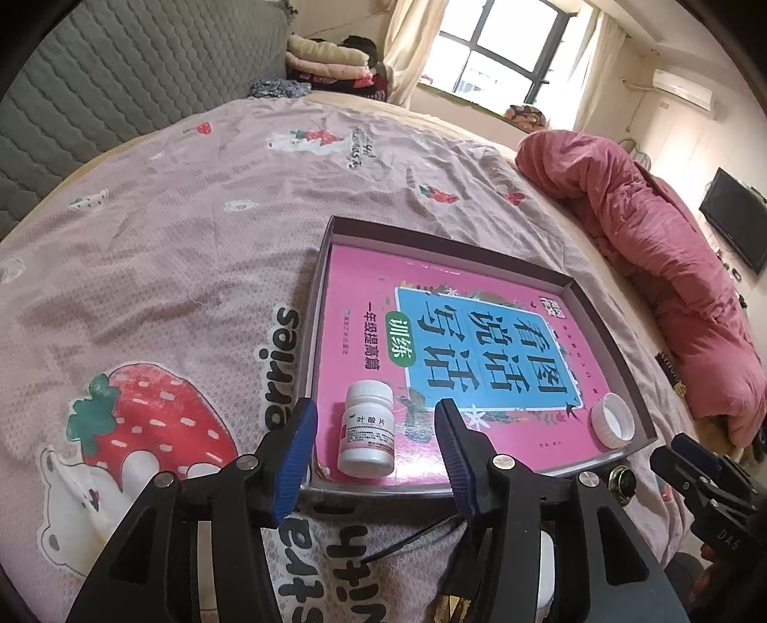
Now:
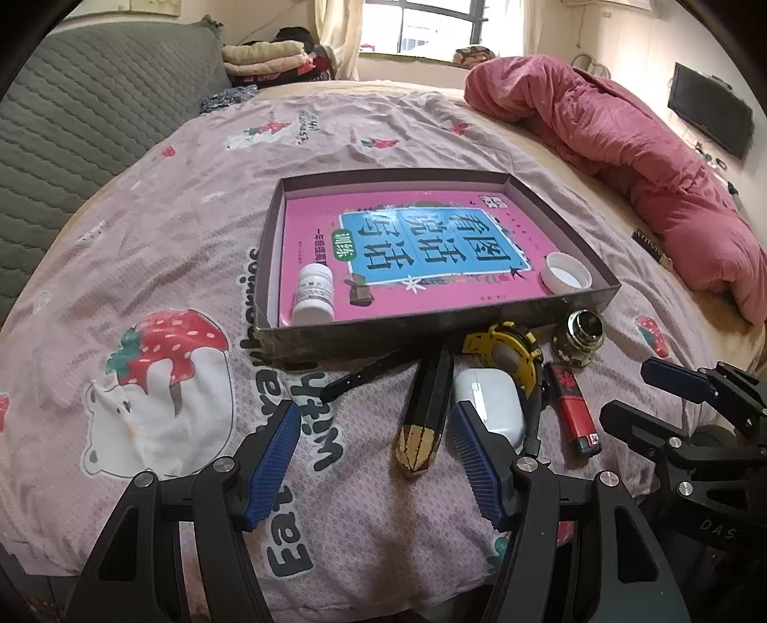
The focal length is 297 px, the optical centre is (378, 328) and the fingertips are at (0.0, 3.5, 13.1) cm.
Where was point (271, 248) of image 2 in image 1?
[312, 324]
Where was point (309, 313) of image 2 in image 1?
[366, 466]
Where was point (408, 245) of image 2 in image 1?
[473, 357]
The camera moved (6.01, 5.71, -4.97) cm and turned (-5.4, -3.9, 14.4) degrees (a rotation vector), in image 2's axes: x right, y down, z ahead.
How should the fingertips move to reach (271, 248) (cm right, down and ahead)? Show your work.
Match in image 1: (312, 324)
Lens distortion: too large to triangulate
Depth ~ 23.0 cm
Right of the camera ~ -8.9 cm
Down from the camera ~ -6.7 cm
From the fingertips = (right, down, depth) - fingertips = (-8.9, -6.7, 23.0) - (0.0, 3.5, 13.1) = (-8.9, -10.2, 9.9) cm
Between the fingers? no
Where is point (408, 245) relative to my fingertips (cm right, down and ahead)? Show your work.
Match in image 1: (473, 357)
Lens distortion: small
Corrected for the turn = (473, 357) rotated by (5.4, 3.9, -14.4) degrees = (496, 302)
Parallax in x = 496 - 408 = 88 px
Pixels from centre = 496 - 378 = 118 px
Depth = (focal length * move right - pixels from centre * move ahead) / parallax = (297 * 6.01 - 118 * (-4.97)) / 88 = (1784.97 - (-586.46)) / 88 = 2371.43 / 88 = 26.9 cm
Right of the camera ~ 2.8 cm
Down from the camera ~ -7.8 cm
From the fingertips = (right, down, depth) - fingertips = (2.8, -7.8, 26.9) - (0.0, 3.5, 13.1) = (2.8, -11.3, 13.8) cm
Between the fingers? no
